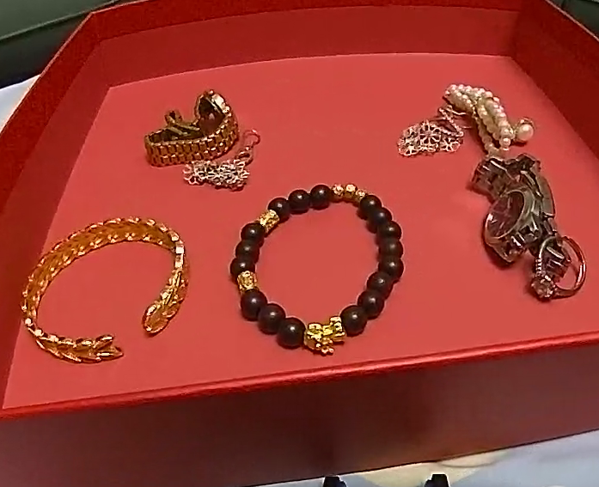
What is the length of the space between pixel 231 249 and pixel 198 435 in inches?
3.64

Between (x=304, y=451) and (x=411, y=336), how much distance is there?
0.06 metres

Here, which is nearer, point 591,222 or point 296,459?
point 296,459

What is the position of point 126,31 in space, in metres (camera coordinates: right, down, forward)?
(-0.096, -0.119, 0.266)

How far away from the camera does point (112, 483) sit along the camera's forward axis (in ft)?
0.36

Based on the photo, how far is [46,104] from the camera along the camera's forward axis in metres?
0.20

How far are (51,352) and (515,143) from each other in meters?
0.20

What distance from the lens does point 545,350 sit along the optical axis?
0.09 meters

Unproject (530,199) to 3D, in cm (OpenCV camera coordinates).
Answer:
(7.4, -1.7, 16.4)

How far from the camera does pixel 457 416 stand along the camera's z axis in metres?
0.10

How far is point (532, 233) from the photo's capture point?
0.522ft

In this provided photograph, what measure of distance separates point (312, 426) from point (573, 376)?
0.06 meters

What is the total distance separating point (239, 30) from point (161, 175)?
0.11 m

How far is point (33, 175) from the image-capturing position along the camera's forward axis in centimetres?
19.1

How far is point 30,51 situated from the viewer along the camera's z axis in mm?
773

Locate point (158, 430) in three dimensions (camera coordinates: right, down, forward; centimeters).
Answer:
(-2.7, 3.4, 9.4)

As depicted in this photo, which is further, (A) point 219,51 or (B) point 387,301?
(A) point 219,51

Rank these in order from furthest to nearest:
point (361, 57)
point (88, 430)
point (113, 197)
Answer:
point (361, 57)
point (113, 197)
point (88, 430)

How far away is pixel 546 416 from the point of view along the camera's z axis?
0.11 m

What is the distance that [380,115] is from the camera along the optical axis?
9.49 inches

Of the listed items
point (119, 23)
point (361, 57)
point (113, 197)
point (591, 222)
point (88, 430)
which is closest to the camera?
point (88, 430)

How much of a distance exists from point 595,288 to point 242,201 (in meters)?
0.13

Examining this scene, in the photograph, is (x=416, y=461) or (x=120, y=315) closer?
(x=416, y=461)
